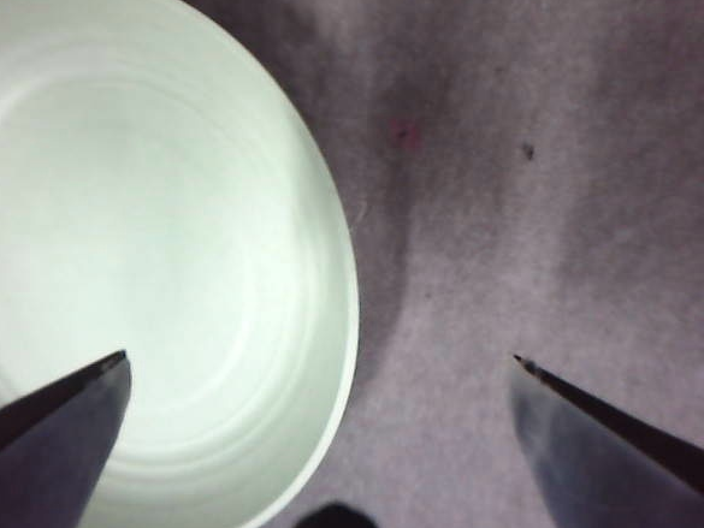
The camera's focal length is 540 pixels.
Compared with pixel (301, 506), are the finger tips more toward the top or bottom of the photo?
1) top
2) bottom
1
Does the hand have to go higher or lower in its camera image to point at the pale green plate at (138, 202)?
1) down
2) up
2
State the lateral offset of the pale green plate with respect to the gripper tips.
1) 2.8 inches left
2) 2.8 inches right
1
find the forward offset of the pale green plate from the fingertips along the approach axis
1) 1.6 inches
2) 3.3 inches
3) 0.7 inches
2
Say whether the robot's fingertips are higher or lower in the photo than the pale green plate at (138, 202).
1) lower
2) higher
1
